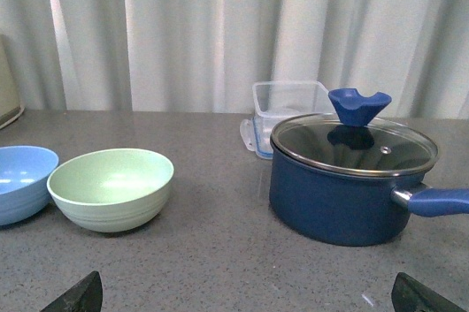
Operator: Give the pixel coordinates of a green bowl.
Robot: 111,187
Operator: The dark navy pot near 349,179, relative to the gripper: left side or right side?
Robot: It's right for the dark navy pot near 349,179.
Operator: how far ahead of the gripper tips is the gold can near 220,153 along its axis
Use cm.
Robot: I can't see the gold can here.
